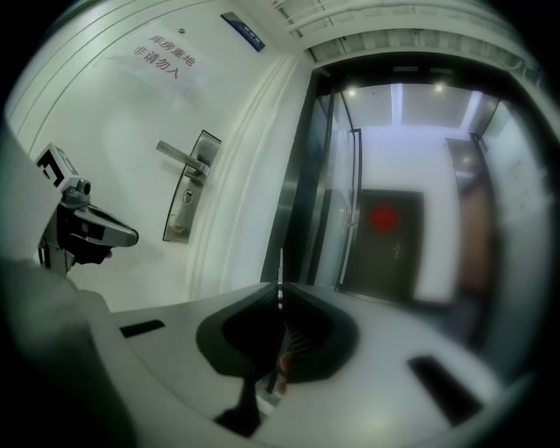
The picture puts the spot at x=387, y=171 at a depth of 243 cm.
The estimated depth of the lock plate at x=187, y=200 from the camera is 31 cm.
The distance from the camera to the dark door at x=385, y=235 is 222 cm.
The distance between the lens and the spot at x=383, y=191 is 241 cm.
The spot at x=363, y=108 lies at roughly 244 cm from the camera.
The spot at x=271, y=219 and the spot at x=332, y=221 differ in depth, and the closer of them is the spot at x=271, y=219.
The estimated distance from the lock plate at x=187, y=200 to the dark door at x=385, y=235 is 302 cm.
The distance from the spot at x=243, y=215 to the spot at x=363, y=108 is 415 cm.
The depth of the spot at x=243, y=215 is 42 cm.
